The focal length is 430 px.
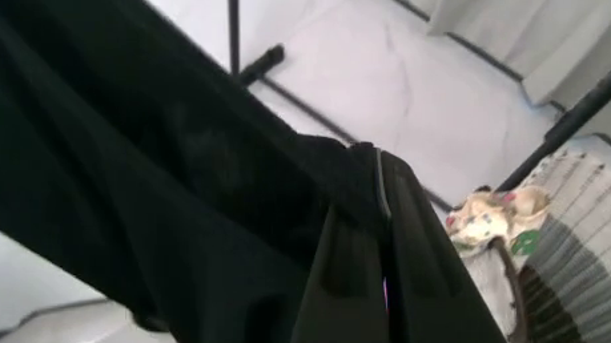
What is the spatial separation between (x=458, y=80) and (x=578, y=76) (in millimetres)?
348

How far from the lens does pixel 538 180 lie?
2.261 feet

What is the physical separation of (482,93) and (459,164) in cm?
30.6

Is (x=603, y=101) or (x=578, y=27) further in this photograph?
(x=578, y=27)

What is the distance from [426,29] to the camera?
1475 millimetres

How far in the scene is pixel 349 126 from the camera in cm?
122.8

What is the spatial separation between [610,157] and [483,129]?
0.43 meters

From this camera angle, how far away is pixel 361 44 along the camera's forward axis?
4.606ft

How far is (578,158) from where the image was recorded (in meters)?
0.70

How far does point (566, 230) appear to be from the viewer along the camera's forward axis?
781mm

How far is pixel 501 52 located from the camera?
139.5cm

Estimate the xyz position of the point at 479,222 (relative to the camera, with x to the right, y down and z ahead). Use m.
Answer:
(0.242, 0.072, 0.587)

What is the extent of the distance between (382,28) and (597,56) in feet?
2.14

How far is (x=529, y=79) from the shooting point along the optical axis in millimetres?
1344

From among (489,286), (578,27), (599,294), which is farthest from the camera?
(578,27)

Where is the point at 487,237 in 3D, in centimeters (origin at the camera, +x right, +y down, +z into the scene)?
(25.1, 9.1, 57.9)

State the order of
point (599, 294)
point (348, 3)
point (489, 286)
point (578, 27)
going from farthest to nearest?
point (348, 3), point (578, 27), point (599, 294), point (489, 286)

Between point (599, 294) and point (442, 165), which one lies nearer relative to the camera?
point (599, 294)

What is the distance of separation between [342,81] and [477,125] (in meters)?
0.43

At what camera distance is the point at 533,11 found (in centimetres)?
126.7

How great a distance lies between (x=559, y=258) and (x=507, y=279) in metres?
0.36

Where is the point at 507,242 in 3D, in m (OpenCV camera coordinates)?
(0.274, 0.097, 0.568)

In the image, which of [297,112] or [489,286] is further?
[297,112]
